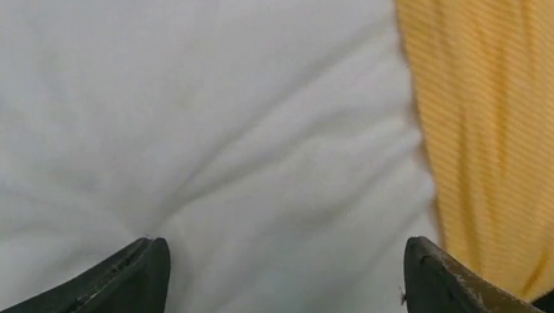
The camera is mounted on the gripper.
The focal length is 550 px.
Say the depth of the surface at column 431, row 10. Use millimetres. Leave out the unit.
Answer: 170
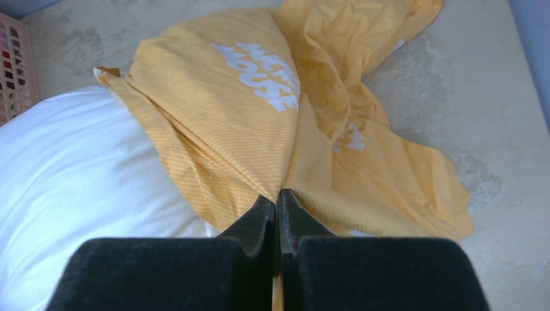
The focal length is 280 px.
Say the depth of the surface at column 515, row 293. Use millimetres. Leave out the unit.
Answer: 362
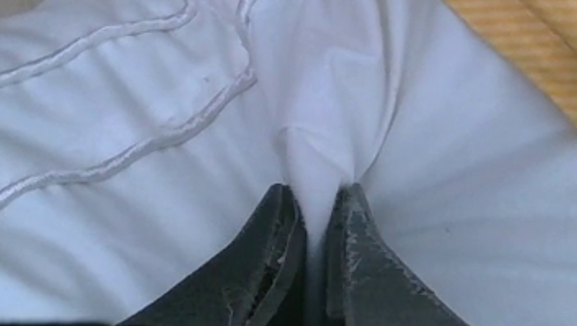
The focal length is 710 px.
Say the depth of the surface at column 299, row 172. Use millimetres. Leave out the unit.
Answer: 143
